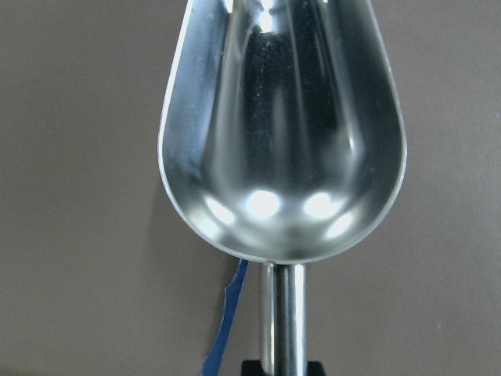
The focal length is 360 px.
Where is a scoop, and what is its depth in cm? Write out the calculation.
Position in the image: (282, 149)
Edges: (165, 188), (398, 188)
Apparent size = 398 − 165 = 233 px
Actual size ≈ 8.0 cm
Distance = focal length × actual size ÷ apparent size = 360 × 8.0 ÷ 233 = 12.4 cm
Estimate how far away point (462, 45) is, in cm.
21.9
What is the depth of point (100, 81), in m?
0.23
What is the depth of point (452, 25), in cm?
22.0
